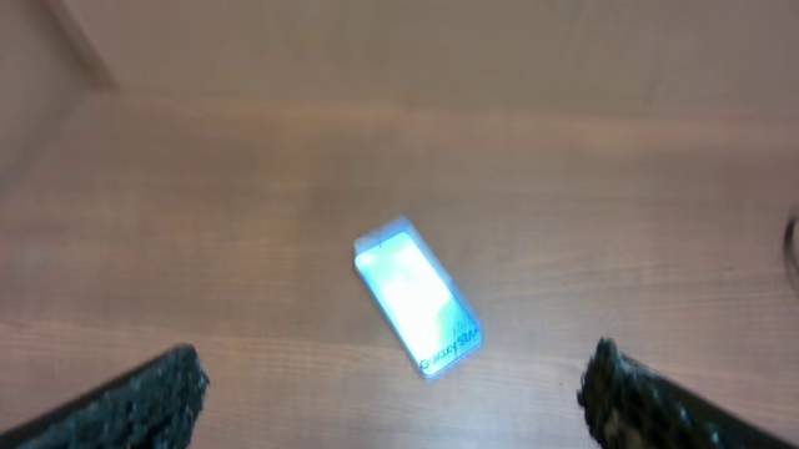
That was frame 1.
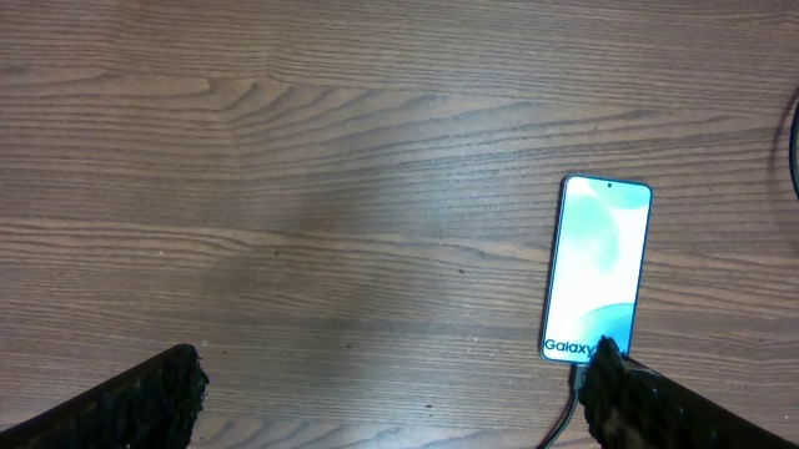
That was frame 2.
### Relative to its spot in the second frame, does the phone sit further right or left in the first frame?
left

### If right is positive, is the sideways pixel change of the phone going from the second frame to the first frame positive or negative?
negative

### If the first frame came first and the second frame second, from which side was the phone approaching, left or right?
left

